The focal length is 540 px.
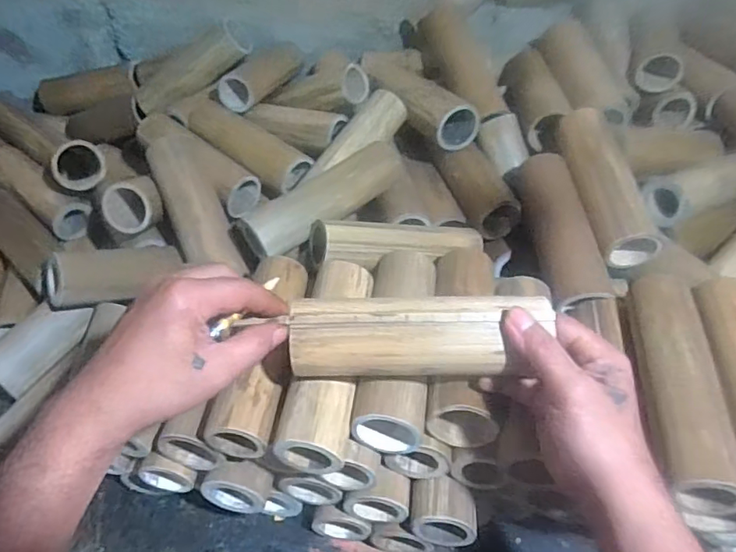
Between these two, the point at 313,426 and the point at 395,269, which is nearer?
the point at 313,426

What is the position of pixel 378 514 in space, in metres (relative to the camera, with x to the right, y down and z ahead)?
(0.009, 0.210, 0.474)

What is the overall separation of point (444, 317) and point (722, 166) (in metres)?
0.42

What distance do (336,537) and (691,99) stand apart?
0.65 m

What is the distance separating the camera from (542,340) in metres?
0.34

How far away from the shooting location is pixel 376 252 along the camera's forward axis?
52.9cm

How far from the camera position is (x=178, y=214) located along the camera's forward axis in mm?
575

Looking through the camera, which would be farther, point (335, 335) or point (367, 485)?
point (367, 485)

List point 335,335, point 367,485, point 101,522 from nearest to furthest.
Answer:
1. point 335,335
2. point 367,485
3. point 101,522

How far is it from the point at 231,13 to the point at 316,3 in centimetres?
13.4

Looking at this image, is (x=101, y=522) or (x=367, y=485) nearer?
(x=367, y=485)

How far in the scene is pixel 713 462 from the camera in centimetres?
35.7

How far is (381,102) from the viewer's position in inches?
24.95

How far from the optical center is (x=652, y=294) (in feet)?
1.48

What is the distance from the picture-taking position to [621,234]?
510 millimetres

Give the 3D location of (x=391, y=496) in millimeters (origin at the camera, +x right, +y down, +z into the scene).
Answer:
(19, 185, 454)

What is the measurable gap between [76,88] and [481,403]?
0.77 metres

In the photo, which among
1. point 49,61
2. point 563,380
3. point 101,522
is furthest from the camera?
point 49,61

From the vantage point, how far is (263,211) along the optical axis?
523 millimetres

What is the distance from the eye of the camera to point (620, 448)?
12.49 inches

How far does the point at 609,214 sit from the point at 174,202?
444 millimetres

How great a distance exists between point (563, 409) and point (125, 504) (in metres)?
0.41

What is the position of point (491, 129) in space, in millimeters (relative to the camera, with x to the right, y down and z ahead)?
(143, -171, 638)
